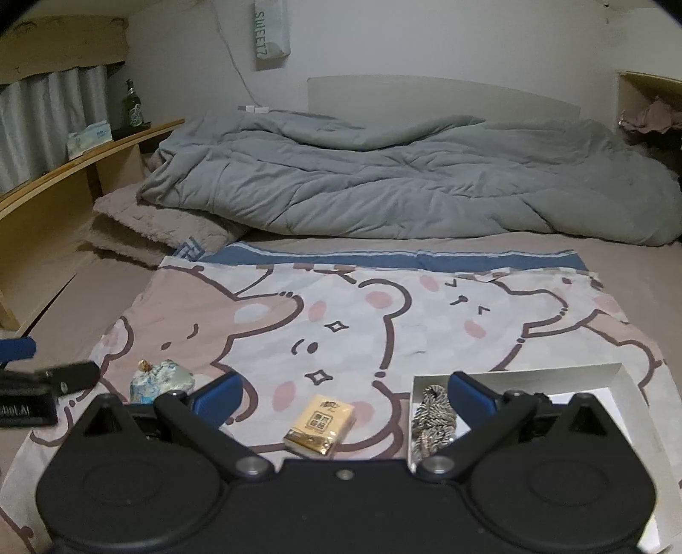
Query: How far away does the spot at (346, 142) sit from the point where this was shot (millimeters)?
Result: Somewhere near 927 millimeters.
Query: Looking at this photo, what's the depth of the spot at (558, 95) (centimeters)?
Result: Around 90.5 centimeters.
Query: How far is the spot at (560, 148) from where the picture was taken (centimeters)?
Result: 83.4 centimeters, roughly.
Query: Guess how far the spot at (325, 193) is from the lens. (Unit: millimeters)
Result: Depth: 756 millimeters.
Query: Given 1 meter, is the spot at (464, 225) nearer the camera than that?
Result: yes
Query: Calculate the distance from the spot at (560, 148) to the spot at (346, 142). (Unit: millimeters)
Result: Estimated: 751 millimeters.
